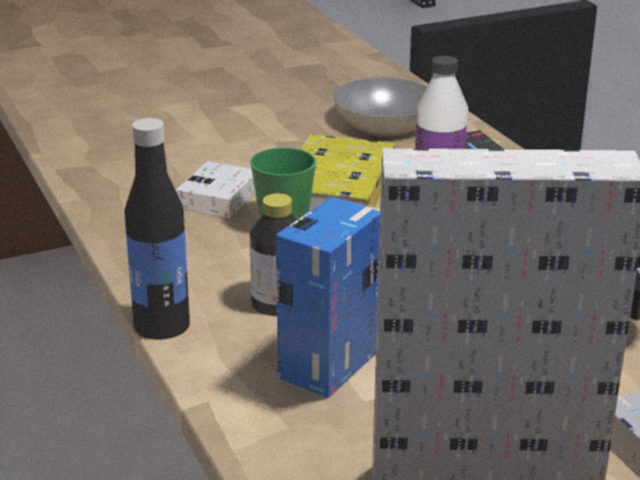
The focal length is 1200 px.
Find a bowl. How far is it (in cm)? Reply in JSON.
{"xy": [380, 104], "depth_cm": 178.9}
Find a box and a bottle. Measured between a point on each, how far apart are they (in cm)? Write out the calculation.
Box: pixel (327, 295), depth ≈ 111.4 cm
Bottle: pixel (155, 240), depth ≈ 120.2 cm
Difference in the image plane ≈ 17.8 cm
Depth difference = 120.2 - 111.4 = 8.8 cm
Distance = sqrt(difference in the image plane^2 + depth difference^2) = sqrt(17.8^2 + 8.8^2) = 19.9 cm
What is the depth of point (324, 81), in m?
1.91
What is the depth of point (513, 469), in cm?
101.2
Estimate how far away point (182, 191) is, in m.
1.51
